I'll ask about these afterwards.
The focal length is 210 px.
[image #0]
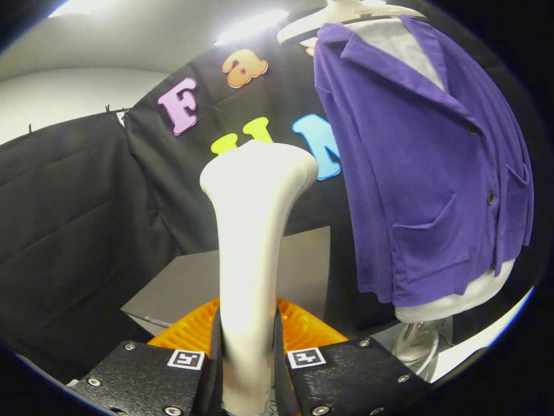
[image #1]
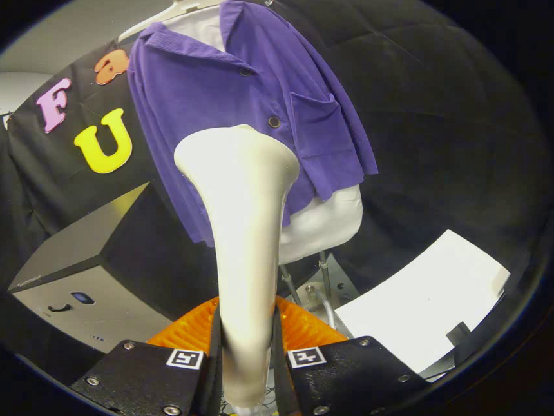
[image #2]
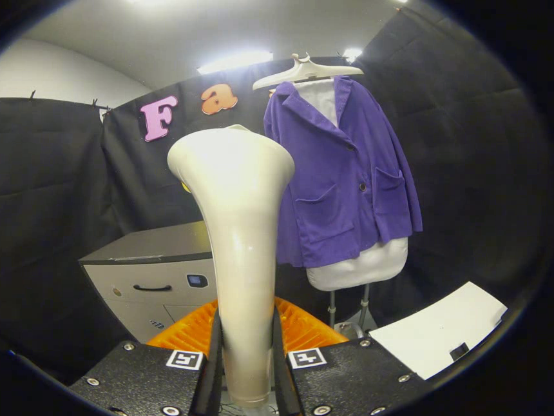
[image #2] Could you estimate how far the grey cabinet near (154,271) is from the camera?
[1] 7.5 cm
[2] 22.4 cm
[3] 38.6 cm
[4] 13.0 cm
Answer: [3]
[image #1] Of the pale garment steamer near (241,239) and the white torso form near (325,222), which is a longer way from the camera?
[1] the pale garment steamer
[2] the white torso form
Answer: [2]
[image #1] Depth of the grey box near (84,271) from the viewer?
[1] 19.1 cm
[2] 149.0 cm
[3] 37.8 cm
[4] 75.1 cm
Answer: [1]
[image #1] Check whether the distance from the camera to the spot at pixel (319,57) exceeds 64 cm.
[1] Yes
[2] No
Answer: [2]
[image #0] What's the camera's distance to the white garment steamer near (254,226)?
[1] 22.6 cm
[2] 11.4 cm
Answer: [2]
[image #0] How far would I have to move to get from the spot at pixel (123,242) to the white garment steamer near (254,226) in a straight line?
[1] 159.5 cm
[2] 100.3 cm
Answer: [2]
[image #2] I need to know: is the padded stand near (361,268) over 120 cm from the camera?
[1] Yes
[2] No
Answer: [2]
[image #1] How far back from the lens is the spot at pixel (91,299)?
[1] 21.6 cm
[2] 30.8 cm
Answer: [1]
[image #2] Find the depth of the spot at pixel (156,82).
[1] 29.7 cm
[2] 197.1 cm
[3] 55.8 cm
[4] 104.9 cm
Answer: [2]
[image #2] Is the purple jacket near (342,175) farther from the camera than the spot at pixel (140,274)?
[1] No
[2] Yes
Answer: [2]
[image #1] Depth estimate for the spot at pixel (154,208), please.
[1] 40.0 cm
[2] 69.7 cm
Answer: [1]
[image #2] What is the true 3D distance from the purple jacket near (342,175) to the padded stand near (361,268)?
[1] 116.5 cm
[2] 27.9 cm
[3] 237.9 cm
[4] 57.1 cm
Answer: [2]
